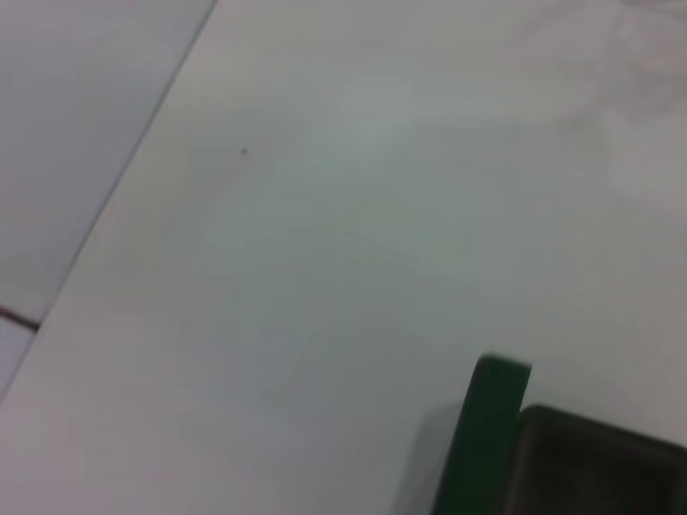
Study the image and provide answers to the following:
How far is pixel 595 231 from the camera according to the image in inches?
11.42

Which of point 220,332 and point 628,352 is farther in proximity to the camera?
point 220,332

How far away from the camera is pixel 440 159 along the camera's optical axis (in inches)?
12.85

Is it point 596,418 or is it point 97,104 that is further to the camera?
point 97,104

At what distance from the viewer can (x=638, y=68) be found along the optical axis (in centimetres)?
31.7

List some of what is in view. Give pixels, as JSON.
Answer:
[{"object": "case", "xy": [490, 436]}]

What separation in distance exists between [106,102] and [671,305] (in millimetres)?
303

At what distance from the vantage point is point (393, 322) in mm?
298

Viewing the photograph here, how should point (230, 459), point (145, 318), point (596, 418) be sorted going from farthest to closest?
point (145, 318), point (230, 459), point (596, 418)

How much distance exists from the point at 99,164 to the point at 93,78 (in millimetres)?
48

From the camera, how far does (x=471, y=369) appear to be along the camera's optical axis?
0.918ft

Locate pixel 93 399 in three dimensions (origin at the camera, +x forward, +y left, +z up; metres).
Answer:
(0.321, 0.118, -0.068)

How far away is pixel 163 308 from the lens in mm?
334

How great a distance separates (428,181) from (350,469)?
0.141 meters

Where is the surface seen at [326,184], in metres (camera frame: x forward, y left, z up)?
(0.339, 0.005, 0.040)

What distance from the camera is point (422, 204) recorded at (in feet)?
1.047

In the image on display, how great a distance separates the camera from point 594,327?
27.3 cm

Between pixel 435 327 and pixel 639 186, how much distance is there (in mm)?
110
